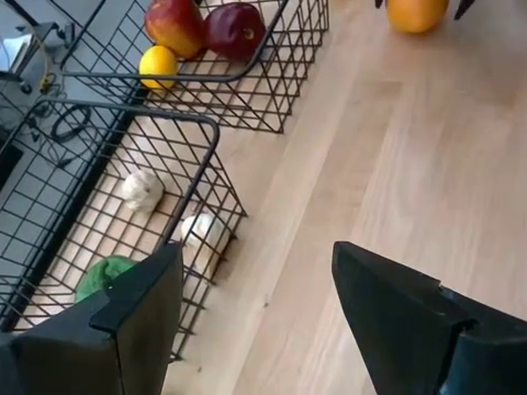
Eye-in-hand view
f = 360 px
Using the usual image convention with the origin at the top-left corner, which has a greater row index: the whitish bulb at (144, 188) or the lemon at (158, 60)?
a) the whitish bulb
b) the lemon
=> a) the whitish bulb
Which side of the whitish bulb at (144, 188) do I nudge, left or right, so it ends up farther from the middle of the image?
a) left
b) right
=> b) right
